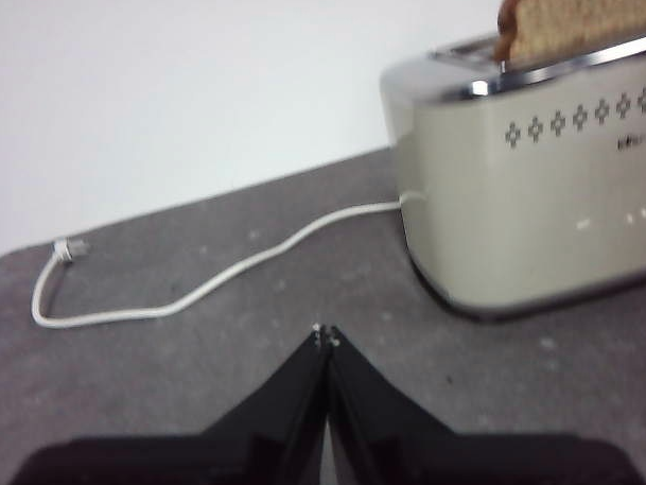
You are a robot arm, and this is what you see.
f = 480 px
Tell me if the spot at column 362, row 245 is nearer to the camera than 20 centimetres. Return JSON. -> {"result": false}
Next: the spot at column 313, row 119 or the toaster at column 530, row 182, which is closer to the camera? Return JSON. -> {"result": "toaster at column 530, row 182"}
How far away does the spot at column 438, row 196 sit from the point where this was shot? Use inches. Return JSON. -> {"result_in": 12.2}
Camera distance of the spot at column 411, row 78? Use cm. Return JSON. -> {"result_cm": 30.3}
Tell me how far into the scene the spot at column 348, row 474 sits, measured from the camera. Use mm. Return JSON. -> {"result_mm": 94}
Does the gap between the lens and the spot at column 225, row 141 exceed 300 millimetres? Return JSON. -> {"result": true}
